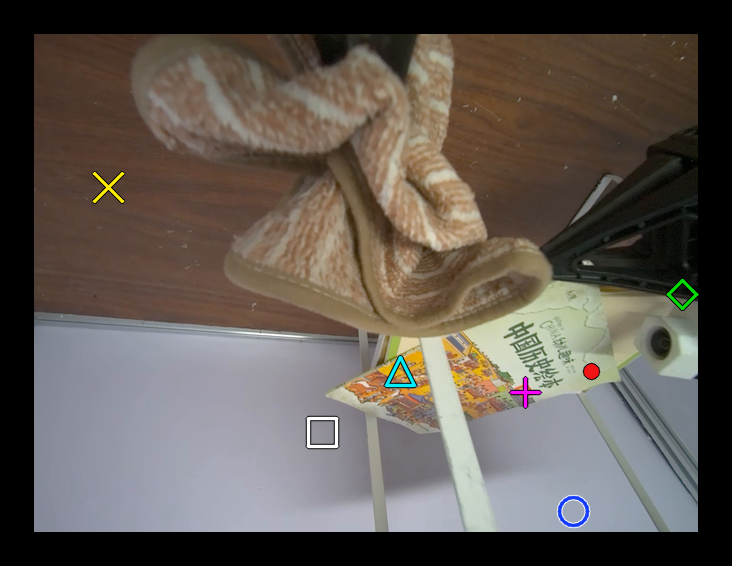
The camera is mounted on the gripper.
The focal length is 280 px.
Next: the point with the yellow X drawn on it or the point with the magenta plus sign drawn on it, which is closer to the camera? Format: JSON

{"answer": "point with the magenta plus sign drawn on it"}

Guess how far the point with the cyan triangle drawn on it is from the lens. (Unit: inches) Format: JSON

{"answer_in": 9.1}

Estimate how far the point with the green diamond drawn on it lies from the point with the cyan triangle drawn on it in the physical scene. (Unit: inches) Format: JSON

{"answer_in": 7.1}

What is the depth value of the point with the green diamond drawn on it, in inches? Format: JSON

{"answer_in": 5.6}

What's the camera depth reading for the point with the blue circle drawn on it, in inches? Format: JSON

{"answer_in": 16.5}

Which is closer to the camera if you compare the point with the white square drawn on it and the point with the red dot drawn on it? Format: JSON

{"answer": "point with the red dot drawn on it"}

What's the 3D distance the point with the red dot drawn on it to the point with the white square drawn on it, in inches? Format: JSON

{"answer_in": 14.2}

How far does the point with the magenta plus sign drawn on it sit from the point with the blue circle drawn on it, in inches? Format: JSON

{"answer_in": 12.7}

